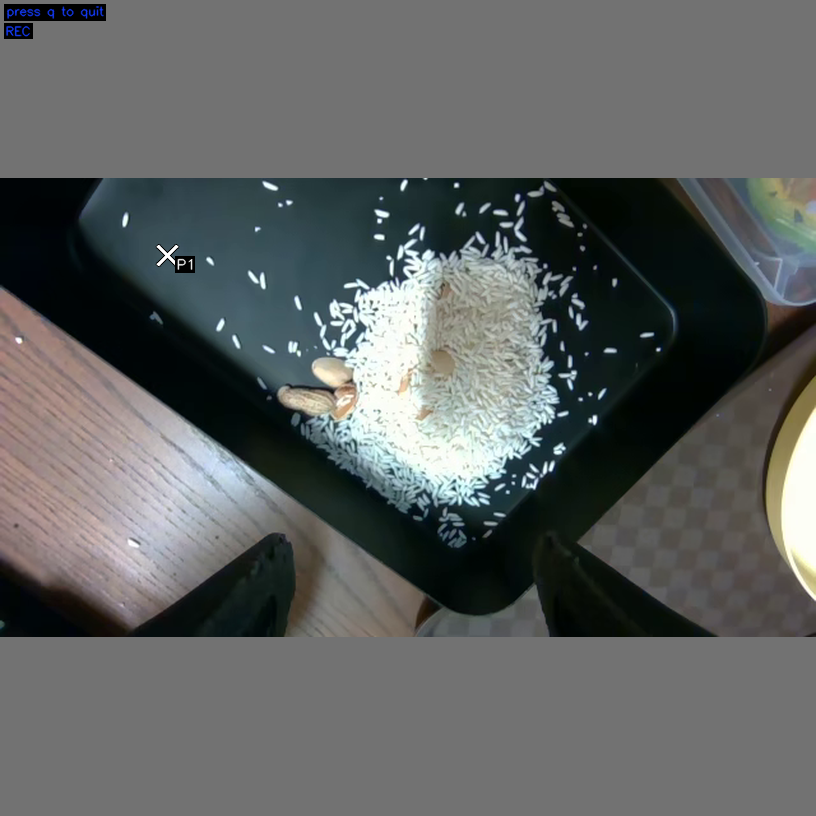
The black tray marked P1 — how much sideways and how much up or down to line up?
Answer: 0.110 m left / 0.053 m up
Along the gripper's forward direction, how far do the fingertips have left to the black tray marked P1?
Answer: 0.127 m
